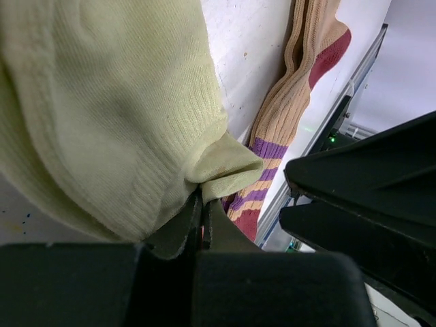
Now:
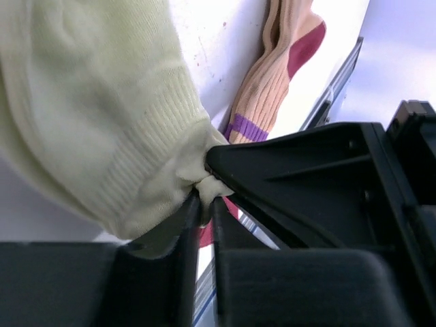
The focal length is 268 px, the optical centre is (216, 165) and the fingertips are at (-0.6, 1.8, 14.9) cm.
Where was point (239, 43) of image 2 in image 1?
[260, 68]
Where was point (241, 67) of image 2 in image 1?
[261, 89]
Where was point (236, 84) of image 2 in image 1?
[256, 106]
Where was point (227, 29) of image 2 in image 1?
[248, 58]
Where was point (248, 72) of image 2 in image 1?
[269, 93]
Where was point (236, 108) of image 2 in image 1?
[255, 132]
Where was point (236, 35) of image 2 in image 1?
[256, 61]
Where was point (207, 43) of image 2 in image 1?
[227, 77]
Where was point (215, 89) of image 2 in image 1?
[235, 118]
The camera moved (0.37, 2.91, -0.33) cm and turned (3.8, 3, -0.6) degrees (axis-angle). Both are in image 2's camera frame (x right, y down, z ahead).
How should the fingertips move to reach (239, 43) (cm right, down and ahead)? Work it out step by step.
Match in image 1: (260, 68)
Lens distortion: small
With the camera's turn undone = (260, 68) rotated by (-3.8, -3, 0.6) degrees = (246, 89)
Parallax in y = 89 - 43 = 46 px
Pixels from centre = 89 - 165 = -76 px
Depth = (focal length * move down - pixels from centre * move ahead) / parallax = (268 * 2.91 - (-76) * (-0.33)) / 46 = (779.88 - 25.08) / 46 = 754.8 / 46 = 16.4 cm
Right of the camera = (x - centre x) * depth / focal length = (239 - 216) * 16.4 / 268 = 1.4 cm
Down from the camera = (y - centre y) * depth / focal length = (43 - 165) * 16.4 / 268 = -7.5 cm
Offset = (right, down, depth) - fingertips = (1.4, -7.5, 16.4) - (-0.6, 1.8, 14.9) = (2.0, -9.3, 1.5) cm
Would the fingertips close on that exact spot? no
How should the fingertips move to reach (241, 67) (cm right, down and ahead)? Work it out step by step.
Match in image 1: (261, 89)
Lens distortion: small
With the camera's turn undone = (261, 89) rotated by (-3.8, -3, 0.6) degrees = (247, 109)
Parallax in y = 109 - 67 = 42 px
Pixels from centre = 109 - 165 = -56 px
Depth = (focal length * move down - pixels from centre * move ahead) / parallax = (268 * 2.91 - (-56) * (-0.33)) / 42 = (779.88 - 18.48) / 42 = 761.4 / 42 = 18.1 cm
Right of the camera = (x - centre x) * depth / focal length = (241 - 216) * 18.1 / 268 = 1.7 cm
Down from the camera = (y - centre y) * depth / focal length = (67 - 165) * 18.1 / 268 = -6.6 cm
Offset = (right, down, depth) - fingertips = (1.7, -6.6, 18.1) - (-0.6, 1.8, 14.9) = (2.3, -8.4, 3.2) cm
Would the fingertips close on that exact spot? no
